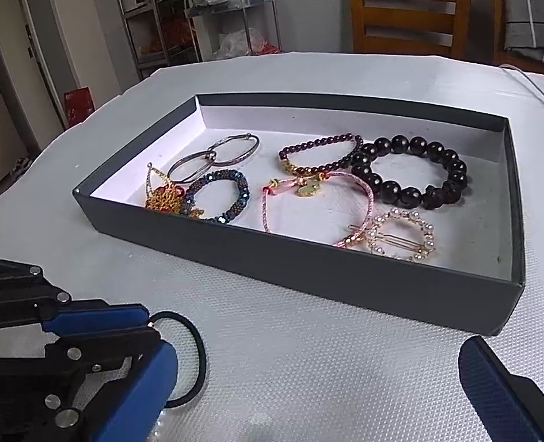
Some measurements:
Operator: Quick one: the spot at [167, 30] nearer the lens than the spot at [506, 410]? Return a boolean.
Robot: false
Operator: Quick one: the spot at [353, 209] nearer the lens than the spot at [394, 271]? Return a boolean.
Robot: false
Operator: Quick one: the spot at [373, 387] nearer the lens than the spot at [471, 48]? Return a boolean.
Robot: true
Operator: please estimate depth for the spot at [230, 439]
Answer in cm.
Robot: 13.1 cm
